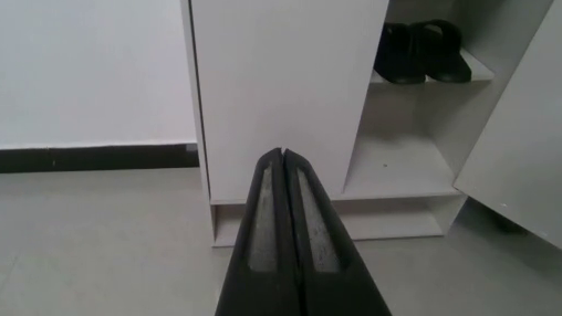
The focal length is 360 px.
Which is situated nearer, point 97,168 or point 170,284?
point 170,284

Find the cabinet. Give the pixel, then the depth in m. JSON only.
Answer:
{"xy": [376, 217], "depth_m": 0.821}

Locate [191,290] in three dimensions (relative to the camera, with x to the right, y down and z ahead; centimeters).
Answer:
(-17.3, 25.4, 67.5)

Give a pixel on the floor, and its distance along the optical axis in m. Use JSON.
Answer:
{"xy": [66, 261], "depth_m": 0.697}

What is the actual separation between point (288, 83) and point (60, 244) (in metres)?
0.596

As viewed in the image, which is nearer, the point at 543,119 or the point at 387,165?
the point at 543,119

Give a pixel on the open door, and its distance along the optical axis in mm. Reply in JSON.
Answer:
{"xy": [553, 139], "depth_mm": 568}

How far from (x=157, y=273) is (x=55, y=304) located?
0.191 metres

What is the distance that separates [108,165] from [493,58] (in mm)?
841

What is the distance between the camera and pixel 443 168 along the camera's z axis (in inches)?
30.46

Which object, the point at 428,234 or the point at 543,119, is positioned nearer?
the point at 543,119

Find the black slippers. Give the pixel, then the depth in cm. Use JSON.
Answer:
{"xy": [423, 53], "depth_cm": 66.5}

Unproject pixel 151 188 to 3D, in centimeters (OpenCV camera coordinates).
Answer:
(-31.5, 7.3, 85.0)

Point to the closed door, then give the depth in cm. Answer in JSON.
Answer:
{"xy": [282, 61], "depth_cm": 48.6}

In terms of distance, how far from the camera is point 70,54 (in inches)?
27.91

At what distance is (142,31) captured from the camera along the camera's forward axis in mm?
701

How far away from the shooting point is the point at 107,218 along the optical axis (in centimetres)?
78.1

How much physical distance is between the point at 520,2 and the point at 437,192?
0.335 meters

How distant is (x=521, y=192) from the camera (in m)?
0.631

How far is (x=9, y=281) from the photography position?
2.151ft

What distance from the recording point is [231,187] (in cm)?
61.9

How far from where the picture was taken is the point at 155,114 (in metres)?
0.822
